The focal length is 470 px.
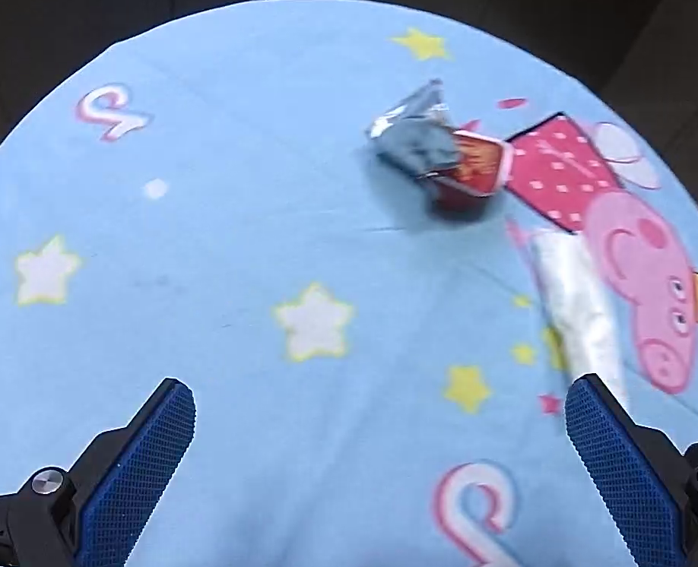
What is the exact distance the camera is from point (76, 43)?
0.60 meters

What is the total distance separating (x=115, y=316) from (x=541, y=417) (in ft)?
0.68

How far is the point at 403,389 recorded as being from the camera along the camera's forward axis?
8.07 inches

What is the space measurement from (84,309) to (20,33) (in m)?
0.66

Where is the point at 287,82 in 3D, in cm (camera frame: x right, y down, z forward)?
(-4.3, -13.3, 28.9)

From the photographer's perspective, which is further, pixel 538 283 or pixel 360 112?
pixel 360 112

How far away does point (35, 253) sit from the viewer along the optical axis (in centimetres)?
19.6

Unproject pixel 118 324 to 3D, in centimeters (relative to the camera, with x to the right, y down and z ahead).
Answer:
(-10.4, 2.0, 19.2)

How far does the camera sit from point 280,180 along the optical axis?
249 mm

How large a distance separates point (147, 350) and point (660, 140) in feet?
5.12

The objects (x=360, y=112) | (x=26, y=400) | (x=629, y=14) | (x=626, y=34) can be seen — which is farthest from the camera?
(x=626, y=34)

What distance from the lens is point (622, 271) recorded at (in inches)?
10.56

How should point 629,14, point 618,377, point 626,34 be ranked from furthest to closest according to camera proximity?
point 626,34
point 629,14
point 618,377

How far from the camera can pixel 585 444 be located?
98 mm

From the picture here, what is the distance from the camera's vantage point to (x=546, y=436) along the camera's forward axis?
0.20 m

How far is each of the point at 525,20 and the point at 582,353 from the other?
1035mm

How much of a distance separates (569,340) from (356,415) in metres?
0.12

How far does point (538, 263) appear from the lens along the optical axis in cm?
25.5

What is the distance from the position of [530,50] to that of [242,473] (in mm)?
1227

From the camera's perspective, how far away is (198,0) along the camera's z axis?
63.5 cm

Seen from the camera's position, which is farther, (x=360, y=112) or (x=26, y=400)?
(x=360, y=112)

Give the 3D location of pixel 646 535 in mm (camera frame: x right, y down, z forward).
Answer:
(54, 48, 64)
